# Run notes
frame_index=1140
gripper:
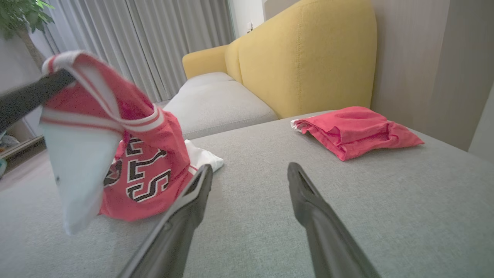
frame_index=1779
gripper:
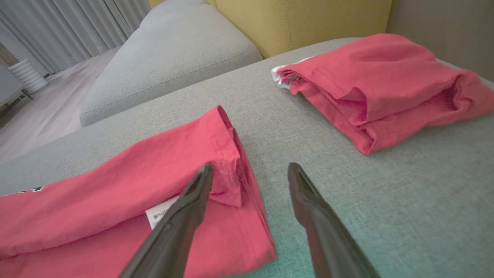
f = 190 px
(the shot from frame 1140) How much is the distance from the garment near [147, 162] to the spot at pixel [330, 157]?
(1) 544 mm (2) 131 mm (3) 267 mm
3
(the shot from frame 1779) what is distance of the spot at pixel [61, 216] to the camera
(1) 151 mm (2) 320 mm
1
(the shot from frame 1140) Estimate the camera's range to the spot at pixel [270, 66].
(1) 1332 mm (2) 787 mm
2
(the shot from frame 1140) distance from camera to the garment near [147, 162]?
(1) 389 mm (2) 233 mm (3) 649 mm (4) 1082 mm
2
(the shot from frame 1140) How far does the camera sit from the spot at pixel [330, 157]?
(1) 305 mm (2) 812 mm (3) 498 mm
1
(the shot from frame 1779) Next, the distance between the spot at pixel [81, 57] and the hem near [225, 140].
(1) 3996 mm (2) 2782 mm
1
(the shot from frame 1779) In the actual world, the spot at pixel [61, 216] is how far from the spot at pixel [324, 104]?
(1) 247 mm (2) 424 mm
1
